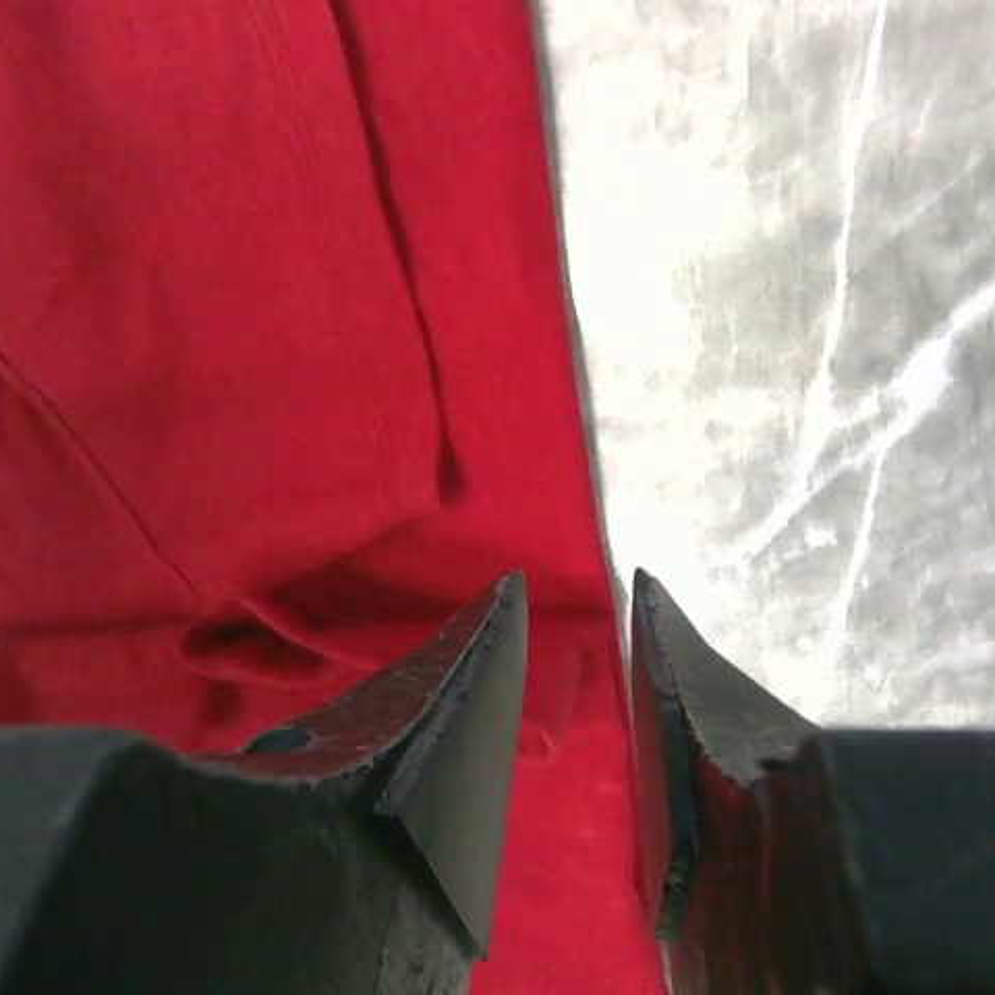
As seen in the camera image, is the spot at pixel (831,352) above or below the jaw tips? Above.
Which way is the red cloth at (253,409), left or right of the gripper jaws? left
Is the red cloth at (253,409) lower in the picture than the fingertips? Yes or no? No.
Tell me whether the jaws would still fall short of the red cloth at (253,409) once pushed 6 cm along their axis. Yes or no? Yes.
